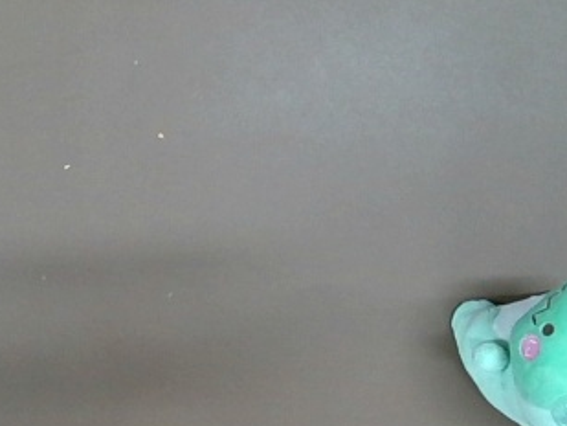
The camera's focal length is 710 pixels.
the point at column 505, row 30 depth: 59.3 centimetres
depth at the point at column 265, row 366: 61.2 centimetres
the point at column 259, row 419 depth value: 61.6 centimetres
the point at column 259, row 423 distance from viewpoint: 61.6 centimetres
